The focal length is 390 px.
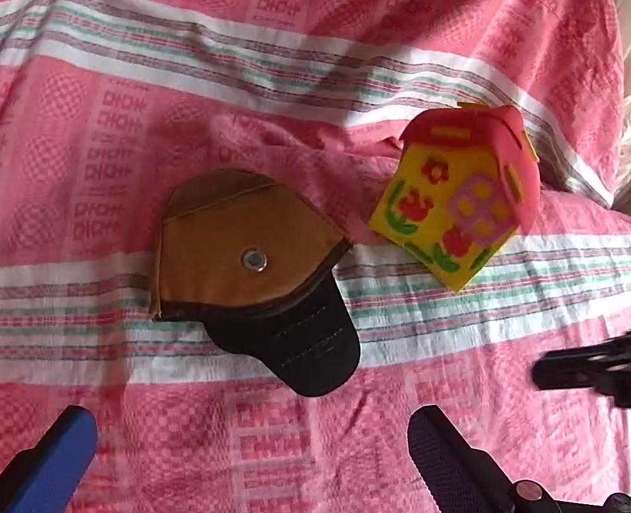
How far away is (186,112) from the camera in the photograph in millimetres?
294

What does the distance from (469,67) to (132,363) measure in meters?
0.343

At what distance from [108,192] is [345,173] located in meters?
0.173

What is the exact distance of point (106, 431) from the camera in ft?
0.563

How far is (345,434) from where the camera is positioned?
0.653 ft

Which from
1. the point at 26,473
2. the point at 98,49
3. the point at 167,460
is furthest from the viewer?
the point at 98,49

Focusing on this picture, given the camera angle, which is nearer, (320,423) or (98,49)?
(320,423)

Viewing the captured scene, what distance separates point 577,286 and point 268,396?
0.274 meters

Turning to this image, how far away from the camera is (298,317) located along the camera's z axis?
20.4 cm

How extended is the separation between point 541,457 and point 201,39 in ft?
1.328

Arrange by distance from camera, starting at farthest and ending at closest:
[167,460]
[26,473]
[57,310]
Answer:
[57,310] → [167,460] → [26,473]

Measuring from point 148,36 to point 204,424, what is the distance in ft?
0.993

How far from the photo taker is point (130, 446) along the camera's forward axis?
17.1 cm

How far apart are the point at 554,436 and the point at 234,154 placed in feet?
0.999

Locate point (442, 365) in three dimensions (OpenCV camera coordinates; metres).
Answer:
(0.082, 0.066, 0.228)

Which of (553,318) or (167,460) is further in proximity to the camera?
(553,318)

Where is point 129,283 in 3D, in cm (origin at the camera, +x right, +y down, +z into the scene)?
(-10.9, 1.5, 20.8)

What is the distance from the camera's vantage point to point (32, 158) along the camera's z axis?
0.734ft

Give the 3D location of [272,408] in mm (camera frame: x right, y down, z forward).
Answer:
(-22, 82, 197)

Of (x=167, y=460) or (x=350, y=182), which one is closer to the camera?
(x=167, y=460)

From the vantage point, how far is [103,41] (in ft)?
0.820

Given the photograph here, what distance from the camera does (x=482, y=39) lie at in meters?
0.267

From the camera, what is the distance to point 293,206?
23.2 centimetres
